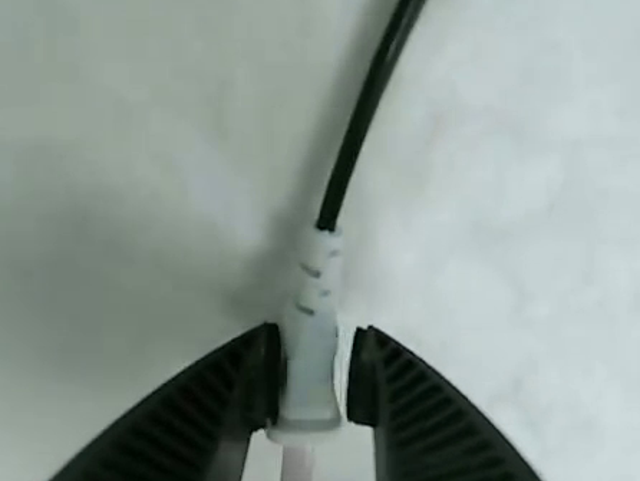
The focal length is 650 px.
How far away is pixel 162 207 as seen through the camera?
0.389ft

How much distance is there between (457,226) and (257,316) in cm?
4.4

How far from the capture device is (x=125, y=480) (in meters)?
0.09

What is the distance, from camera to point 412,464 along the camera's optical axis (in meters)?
0.09

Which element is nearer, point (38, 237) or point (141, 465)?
point (141, 465)

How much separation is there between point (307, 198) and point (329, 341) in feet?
0.09

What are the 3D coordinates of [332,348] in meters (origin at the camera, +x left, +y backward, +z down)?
(-0.002, -0.127, 0.021)

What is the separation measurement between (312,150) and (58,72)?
0.141 ft

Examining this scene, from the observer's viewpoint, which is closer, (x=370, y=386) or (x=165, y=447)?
(x=165, y=447)

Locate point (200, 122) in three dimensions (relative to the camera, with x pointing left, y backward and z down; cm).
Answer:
(2.0, -11.0, -2.0)

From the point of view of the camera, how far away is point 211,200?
11.8 centimetres

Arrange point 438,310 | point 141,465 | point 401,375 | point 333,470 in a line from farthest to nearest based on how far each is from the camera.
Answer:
point 333,470, point 438,310, point 401,375, point 141,465

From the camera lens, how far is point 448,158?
4.56 inches

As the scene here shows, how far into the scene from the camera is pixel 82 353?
5.43 inches

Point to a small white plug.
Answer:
[310, 376]

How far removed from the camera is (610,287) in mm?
134

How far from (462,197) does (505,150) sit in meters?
0.01

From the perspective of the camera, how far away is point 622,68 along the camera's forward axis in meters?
0.11
